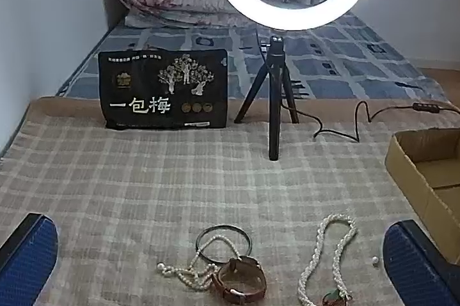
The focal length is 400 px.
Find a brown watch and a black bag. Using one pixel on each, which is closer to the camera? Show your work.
Brown watch: at (241, 283), depth ≈ 43.1 cm
Black bag: at (152, 87), depth ≈ 71.4 cm
Depths: 43.1 < 71.4
Closer to the camera: brown watch
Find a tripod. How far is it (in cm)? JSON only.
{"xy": [273, 66], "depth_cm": 66.9}
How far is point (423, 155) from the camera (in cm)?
63.4
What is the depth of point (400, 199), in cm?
55.7
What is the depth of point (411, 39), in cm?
193.8
